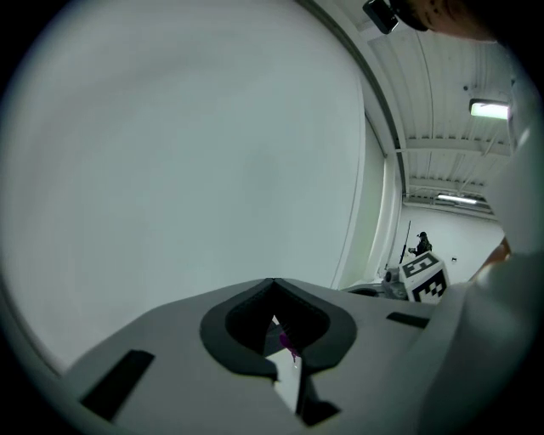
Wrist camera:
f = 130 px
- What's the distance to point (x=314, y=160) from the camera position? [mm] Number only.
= 401
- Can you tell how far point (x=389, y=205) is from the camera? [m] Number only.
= 1.761
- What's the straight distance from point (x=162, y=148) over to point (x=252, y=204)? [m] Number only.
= 0.220
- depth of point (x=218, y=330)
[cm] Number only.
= 4.1
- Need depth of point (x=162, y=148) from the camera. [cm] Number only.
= 17.5
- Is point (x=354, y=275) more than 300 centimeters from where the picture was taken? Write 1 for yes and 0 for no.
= 0
